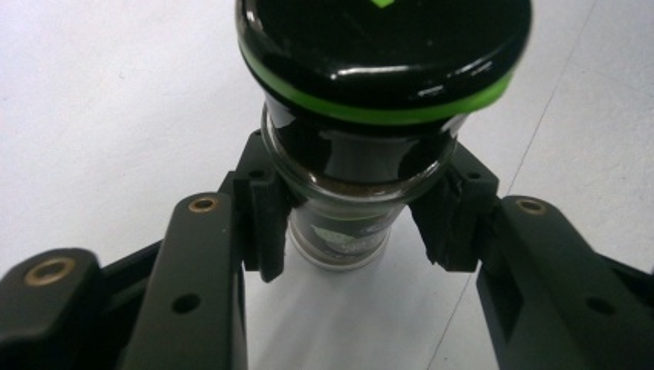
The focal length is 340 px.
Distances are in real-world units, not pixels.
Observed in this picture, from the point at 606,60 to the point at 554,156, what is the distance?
7.8cm

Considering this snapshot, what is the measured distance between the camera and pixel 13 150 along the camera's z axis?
15.5 cm

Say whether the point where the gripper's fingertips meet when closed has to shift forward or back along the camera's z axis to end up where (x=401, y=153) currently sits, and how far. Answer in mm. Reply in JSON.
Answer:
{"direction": "back", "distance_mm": 58}

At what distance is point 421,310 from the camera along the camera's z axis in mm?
130

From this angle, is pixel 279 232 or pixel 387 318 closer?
pixel 279 232

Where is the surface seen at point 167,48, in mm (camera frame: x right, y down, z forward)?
(-88, -75, 183)

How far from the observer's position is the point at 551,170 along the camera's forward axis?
0.516 ft

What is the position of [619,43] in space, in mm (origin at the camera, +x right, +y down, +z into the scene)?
(168, -82, 192)

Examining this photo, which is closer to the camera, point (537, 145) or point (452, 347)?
point (452, 347)

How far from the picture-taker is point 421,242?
5.57 inches

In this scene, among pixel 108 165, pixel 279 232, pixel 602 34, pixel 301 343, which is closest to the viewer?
pixel 279 232

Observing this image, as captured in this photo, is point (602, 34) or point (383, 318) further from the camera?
point (602, 34)

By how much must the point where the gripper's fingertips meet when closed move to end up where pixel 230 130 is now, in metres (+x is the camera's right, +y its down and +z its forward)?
(-0.052, -0.022, 0.055)

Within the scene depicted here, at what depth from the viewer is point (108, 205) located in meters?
0.14

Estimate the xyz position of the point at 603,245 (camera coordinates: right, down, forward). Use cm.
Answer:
(11.9, 2.6, 14.3)

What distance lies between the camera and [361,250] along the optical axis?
105 millimetres

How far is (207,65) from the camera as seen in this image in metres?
0.18

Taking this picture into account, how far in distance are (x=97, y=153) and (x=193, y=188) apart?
0.05 m

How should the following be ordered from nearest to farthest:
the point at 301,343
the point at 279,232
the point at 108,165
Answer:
1. the point at 279,232
2. the point at 301,343
3. the point at 108,165

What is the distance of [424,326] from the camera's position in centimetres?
12.8

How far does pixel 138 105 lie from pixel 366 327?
0.493 ft

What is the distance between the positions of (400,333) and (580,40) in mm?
195

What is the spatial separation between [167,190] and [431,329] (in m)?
0.12

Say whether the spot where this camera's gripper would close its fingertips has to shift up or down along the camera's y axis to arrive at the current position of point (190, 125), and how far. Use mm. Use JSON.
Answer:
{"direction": "up", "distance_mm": 25}

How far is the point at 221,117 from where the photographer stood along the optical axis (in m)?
0.17

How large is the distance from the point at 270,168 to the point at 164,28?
16.6cm

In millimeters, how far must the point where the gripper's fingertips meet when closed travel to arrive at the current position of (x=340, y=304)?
56
